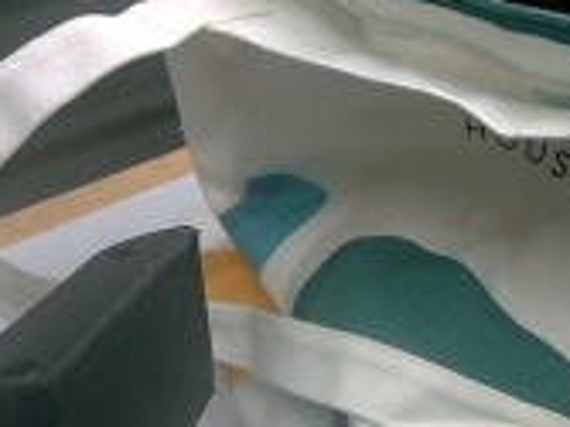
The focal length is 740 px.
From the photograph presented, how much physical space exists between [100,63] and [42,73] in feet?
0.050

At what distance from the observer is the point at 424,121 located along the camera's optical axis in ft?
0.818

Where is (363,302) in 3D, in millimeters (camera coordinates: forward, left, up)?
(246, -26, -29)

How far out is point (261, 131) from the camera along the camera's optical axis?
1.050ft

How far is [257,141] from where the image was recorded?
0.325m

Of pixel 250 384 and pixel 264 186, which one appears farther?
pixel 264 186

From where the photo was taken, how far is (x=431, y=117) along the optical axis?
246mm

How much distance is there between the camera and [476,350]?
8.75 inches

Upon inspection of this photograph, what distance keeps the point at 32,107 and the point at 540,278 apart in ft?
0.512

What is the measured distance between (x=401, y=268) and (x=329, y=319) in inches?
1.18

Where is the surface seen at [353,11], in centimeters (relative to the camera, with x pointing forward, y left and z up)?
(23.7, -2.2, 6.2)

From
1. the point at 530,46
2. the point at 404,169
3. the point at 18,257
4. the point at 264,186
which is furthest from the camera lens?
the point at 18,257

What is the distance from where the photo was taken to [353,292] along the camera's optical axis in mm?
250

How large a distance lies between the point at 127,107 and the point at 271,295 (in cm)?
198.9

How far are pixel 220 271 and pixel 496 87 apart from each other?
0.560ft

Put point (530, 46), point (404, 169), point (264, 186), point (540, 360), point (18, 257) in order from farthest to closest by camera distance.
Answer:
point (18, 257) > point (264, 186) > point (404, 169) > point (540, 360) > point (530, 46)

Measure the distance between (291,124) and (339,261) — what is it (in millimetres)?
66

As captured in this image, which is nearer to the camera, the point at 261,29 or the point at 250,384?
the point at 261,29

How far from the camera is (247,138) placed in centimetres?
32.9

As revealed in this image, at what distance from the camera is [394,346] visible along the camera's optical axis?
0.231 m

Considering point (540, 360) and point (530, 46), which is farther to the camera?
point (540, 360)

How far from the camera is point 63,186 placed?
1.883 metres

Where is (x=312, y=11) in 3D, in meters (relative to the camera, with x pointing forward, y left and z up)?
(0.249, -0.010, 0.064)
